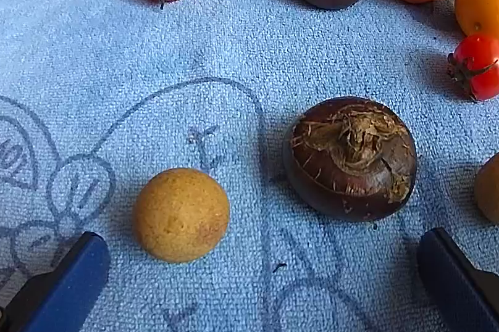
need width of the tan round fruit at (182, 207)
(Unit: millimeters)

26mm.

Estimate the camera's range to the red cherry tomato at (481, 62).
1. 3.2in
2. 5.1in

2

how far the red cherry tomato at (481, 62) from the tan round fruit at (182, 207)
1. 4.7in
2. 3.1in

1

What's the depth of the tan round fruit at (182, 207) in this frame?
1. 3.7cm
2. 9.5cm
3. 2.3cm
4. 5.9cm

2

